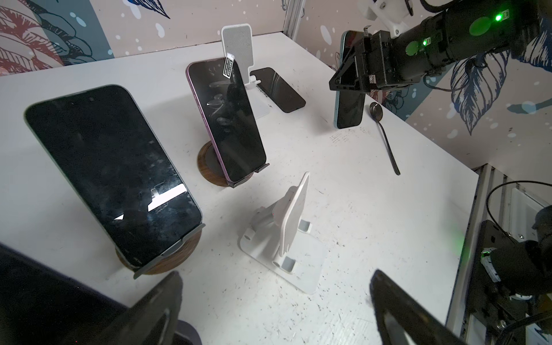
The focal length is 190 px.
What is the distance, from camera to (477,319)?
26.9 centimetres

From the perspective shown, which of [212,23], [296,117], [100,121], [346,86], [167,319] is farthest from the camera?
[212,23]

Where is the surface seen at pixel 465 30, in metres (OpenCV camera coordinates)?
(0.196, -0.133, 0.199)

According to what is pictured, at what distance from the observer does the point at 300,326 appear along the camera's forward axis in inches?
8.66

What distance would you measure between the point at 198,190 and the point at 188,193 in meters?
0.089

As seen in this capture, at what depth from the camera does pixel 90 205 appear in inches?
6.18

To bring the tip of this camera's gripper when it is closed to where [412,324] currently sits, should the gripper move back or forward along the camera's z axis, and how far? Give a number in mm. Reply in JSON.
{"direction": "back", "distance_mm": 27}

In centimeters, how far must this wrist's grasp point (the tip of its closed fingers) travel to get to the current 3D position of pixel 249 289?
16.1

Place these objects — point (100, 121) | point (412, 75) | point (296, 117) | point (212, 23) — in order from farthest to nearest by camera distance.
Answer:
point (212, 23)
point (296, 117)
point (412, 75)
point (100, 121)

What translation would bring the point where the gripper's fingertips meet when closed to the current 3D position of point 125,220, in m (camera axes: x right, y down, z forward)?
(-0.129, -0.009, 0.074)

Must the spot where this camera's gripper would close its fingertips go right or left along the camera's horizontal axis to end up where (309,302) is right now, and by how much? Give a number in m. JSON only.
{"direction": "right", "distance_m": 0.043}

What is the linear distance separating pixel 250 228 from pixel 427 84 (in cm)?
59.3

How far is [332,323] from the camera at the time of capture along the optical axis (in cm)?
22.9

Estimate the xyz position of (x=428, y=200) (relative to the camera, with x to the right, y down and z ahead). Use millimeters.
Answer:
(304, 59, 383)

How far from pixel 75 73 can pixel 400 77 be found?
55.2 centimetres

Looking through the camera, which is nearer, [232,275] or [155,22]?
[232,275]

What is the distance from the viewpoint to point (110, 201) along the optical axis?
16.4cm

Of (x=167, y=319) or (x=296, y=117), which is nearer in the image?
(x=167, y=319)

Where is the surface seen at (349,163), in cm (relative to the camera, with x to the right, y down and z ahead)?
(15.0, -0.9, 39.0)

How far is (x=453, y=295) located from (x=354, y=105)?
1.051 feet

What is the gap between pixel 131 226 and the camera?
0.170m

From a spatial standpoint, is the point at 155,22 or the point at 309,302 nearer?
the point at 309,302

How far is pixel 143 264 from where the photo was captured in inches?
6.75

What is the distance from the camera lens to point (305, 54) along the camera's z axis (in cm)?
62.9

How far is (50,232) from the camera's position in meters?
0.216

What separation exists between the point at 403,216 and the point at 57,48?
711 millimetres

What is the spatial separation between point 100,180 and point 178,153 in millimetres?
153
